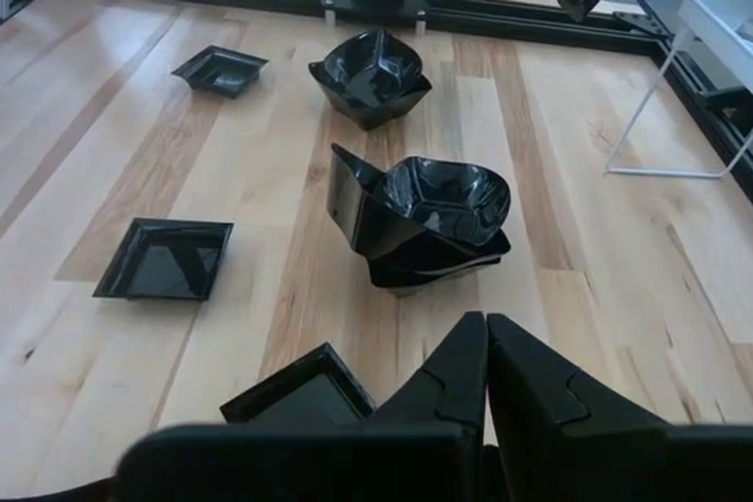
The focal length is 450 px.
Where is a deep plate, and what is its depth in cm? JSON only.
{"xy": [367, 73], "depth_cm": 40.9}
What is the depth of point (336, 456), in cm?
3.5
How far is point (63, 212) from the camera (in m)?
0.31
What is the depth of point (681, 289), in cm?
34.0
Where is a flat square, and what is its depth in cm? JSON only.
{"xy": [165, 261], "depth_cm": 28.3}
